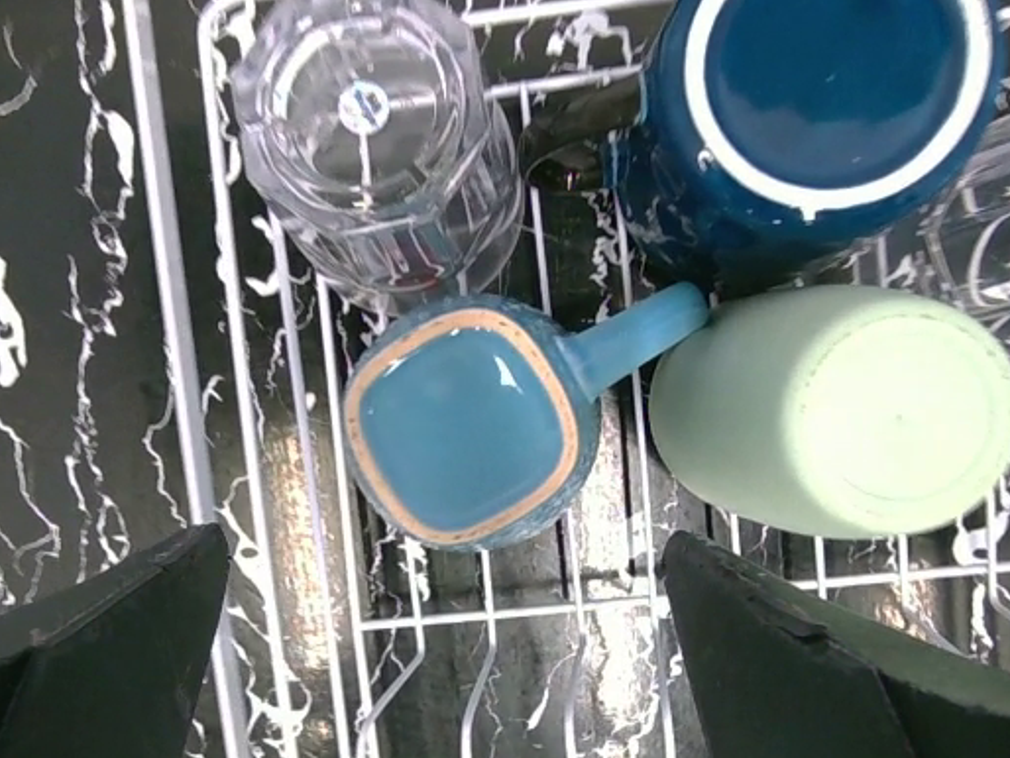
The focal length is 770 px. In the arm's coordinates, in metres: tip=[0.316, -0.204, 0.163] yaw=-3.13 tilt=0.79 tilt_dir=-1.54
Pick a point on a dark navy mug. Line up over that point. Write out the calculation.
Dark navy mug: pixel (804, 105)
Where the gripper would land: (450, 522)
Error right in the image ≈ 0.084 m
Error up in the image ≈ 0.101 m
Image right, in the arm's axes = (cos(yaw), sin(yaw)) = (cos(-3.13), sin(-3.13)) = (-1.000, -0.012)
Image up, in the arm's axes = (-sin(yaw), cos(yaw)) = (0.012, -1.000)
Move = error right × image right + error up × image up = 0.084 × (-1.000, -0.012) + 0.101 × (0.012, -1.000) = (-0.083, -0.102) m
Goal = tip + move = (0.316, -0.204) + (-0.083, -0.102) = (0.233, -0.306) m
Distance to move = √((-0.083)² + (-0.102)²) = 0.132 m
Lined up already (within 0.02 m)? 0.132 ≥ 0.02, so no
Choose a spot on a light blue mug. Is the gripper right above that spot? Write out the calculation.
Light blue mug: pixel (468, 411)
Where the gripper would land: (450, 522)
Error right in the image ≈ 0.003 m
Error up in the image ≈ 0.026 m
Image right, in the arm's axes = (cos(yaw), sin(yaw)) = (cos(-3.13), sin(-3.13)) = (-1.000, -0.012)
Image up, in the arm's axes = (-sin(yaw), cos(yaw)) = (0.012, -1.000)
Move = error right × image right + error up × image up = 0.003 × (-1.000, -0.012) + 0.026 × (0.012, -1.000) = (-0.003, -0.026) m
Goal = tip + move = (0.316, -0.204) + (-0.003, -0.026) = (0.313, -0.230) m
Distance to move = √((-0.003)² + (-0.026)²) = 0.026 m
Lined up (within 0.02 m)? 0.026 ≥ 0.02, so no
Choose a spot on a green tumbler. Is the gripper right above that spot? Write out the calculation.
Green tumbler: pixel (836, 411)
Where the gripper would land: (450, 522)
Error right in the image ≈ 0.084 m
Error up in the image ≈ 0.027 m
Image right, in the arm's axes = (cos(yaw), sin(yaw)) = (cos(-3.13), sin(-3.13)) = (-1.000, -0.012)
Image up, in the arm's axes = (-sin(yaw), cos(yaw)) = (0.012, -1.000)
Move = error right × image right + error up × image up = 0.084 × (-1.000, -0.012) + 0.027 × (0.012, -1.000) = (-0.084, -0.028) m
Goal = tip + move = (0.316, -0.204) + (-0.084, -0.028) = (0.232, -0.232) m
Distance to move = √((-0.084)² + (-0.028)²) = 0.089 m
Lined up (within 0.02 m)? 0.089 ≥ 0.02, so no
